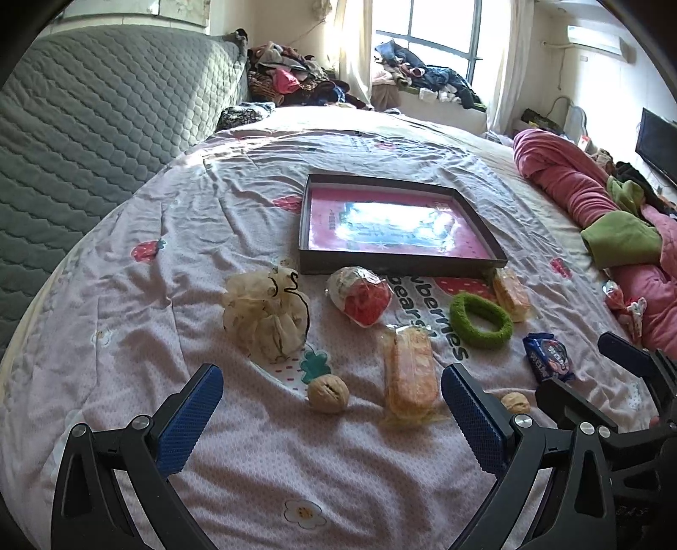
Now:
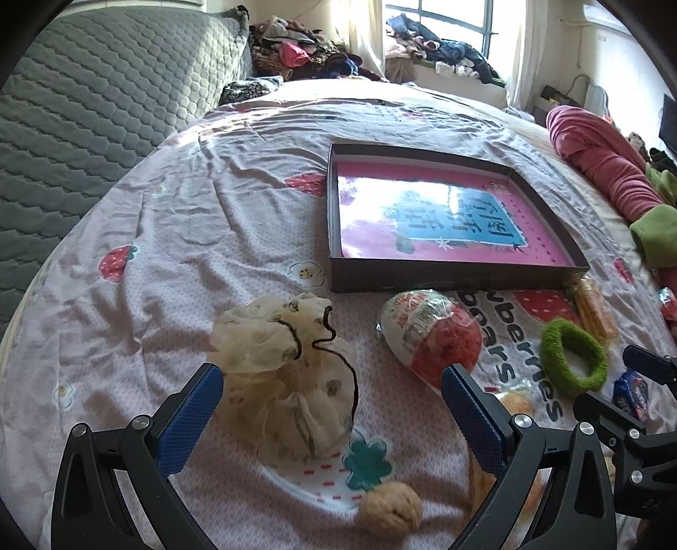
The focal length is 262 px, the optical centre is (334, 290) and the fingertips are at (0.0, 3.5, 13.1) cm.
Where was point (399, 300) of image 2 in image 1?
[338, 271]
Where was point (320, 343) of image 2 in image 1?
[289, 289]
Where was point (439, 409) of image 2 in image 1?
[365, 339]
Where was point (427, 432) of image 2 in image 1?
[355, 351]
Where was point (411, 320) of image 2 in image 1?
[342, 280]
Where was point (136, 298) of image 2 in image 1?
[168, 273]
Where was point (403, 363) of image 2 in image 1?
[340, 309]
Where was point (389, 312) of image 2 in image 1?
[331, 278]
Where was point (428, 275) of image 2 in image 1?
[366, 263]
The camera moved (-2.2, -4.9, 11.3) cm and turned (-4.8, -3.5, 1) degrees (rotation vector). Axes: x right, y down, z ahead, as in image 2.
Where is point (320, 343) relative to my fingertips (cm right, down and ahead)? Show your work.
Match in image 1: (289, 289)
Lens distortion: small
With the camera's turn undone = (289, 289) rotated by (4.8, 3.5, -1) degrees = (305, 268)
Parallax in y = 268 − 343 = -75 px
Pixels from centre = 268 − 290 = -22 px
Depth = (focal length × move down − pixels from centre × move ahead) ÷ parallax = (262 × (-4.9) − (-22) × 11.3) ÷ (-75) = (-1283.8 − (-248.6)) ÷ (-75) = -1035.2 ÷ (-75) = 13.8 cm
Right of the camera = (x − centre x) × depth ÷ focal length = (320 − 334) × 13.8 ÷ 262 = -0.7 cm
Down from the camera = (y − centre y) × depth ÷ focal length = (343 − 290) × 13.8 ÷ 262 = 2.8 cm
From the fingertips = (right, down, depth) − fingertips = (-0.7, 2.8, 13.8) − (0.0, 3.5, 13.1) = (-0.7, -0.7, 0.7) cm
Would closing now pinch that exact spot? maybe
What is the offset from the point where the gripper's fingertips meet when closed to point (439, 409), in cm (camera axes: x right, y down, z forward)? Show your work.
Match in image 1: (365, 339)
Lens distortion: too large to triangulate
Estimated depth ≈ 14.6 cm
Right of the camera ≈ 6.7 cm
Down from the camera ≈ 7.6 cm
From the fingertips = (right, down, depth) − fingertips = (6.7, 7.6, 14.6) − (0.0, 3.5, 13.1) = (6.7, 4.1, 1.5) cm
Would closing now pinch that exact spot? no
